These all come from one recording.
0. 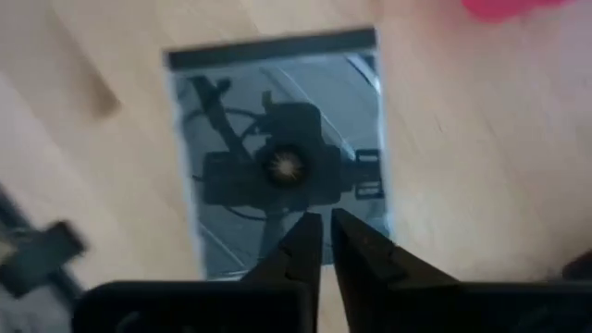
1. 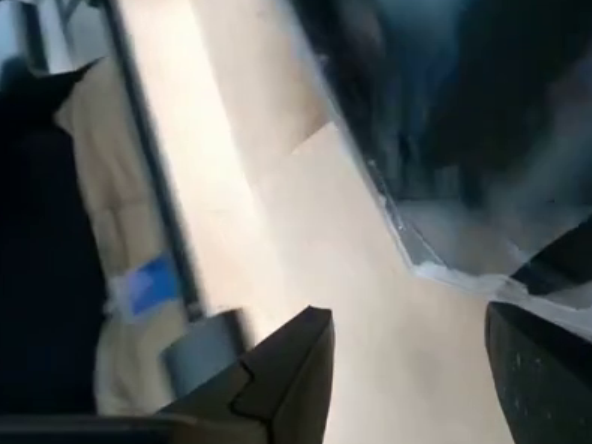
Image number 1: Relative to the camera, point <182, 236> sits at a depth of 20.1 centimeters.
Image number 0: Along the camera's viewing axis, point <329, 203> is 19.9 centimeters out.
